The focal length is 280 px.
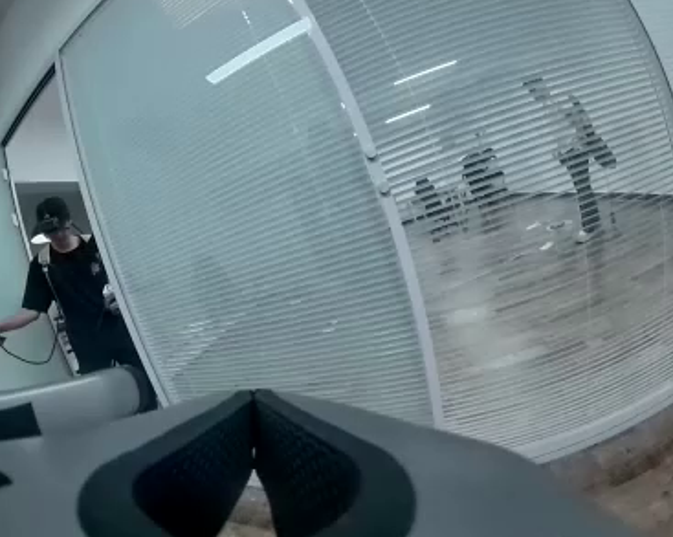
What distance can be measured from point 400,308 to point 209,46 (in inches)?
43.57

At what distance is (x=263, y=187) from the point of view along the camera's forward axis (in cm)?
84.8

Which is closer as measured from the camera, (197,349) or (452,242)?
(452,242)

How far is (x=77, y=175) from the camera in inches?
34.76

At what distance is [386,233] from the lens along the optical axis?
843 mm

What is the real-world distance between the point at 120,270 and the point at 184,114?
751 millimetres

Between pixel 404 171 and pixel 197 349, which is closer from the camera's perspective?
pixel 404 171

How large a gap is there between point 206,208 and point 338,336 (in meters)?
0.638

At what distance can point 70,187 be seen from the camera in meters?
0.942

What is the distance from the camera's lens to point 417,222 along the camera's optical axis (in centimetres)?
82.0

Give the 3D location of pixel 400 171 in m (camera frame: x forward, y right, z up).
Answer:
(0.796, 0.191, 0.274)

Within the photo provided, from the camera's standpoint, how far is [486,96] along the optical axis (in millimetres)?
726

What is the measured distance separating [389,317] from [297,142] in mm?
616

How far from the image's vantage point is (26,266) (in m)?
1.110

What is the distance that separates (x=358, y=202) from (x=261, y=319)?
51.6cm

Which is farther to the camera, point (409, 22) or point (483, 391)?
point (483, 391)

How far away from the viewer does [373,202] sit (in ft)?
2.715

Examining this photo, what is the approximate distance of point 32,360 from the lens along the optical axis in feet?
3.477

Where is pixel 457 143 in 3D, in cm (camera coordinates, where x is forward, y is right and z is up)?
(76.6, 35.8, 34.5)

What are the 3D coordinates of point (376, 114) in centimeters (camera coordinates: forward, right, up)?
(76.8, 13.5, 44.2)

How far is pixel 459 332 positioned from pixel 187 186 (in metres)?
1.035
